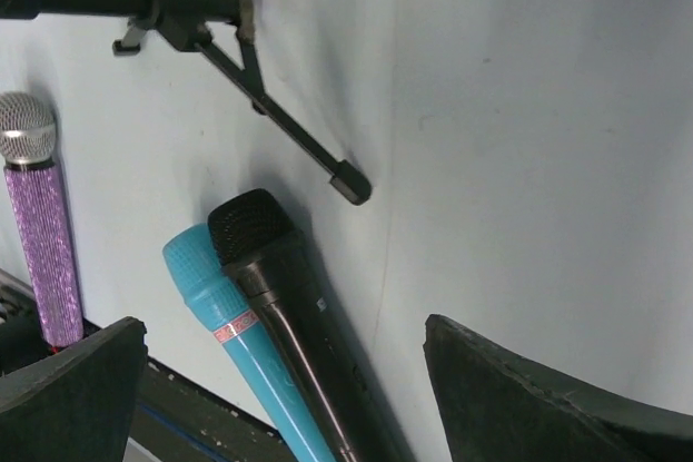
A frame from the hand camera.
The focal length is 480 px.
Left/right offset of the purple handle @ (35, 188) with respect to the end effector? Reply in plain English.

21.1 cm to the left, approximately.

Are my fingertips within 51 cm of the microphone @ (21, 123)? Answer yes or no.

Yes.

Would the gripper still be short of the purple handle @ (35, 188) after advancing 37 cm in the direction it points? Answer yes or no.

No.

